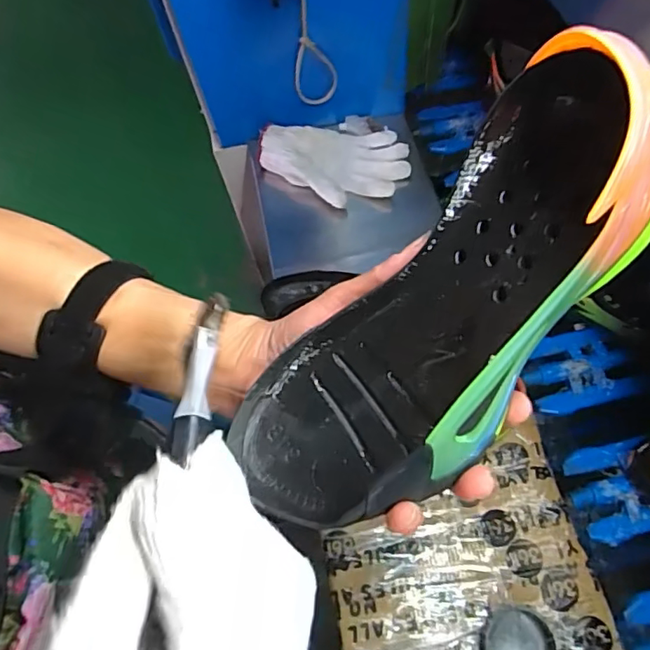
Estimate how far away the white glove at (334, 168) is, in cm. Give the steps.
Edges: (262, 167), (409, 151)
Physical size: about 20.2 cm
Apparent size = sqrt((409 - 262)^2 + (167 - 151)^2) = 148 px
Focal length: about 550 px
Distance = focal length * physical size / apparent size = 550 * 20.2 / 148 = 75.1 cm
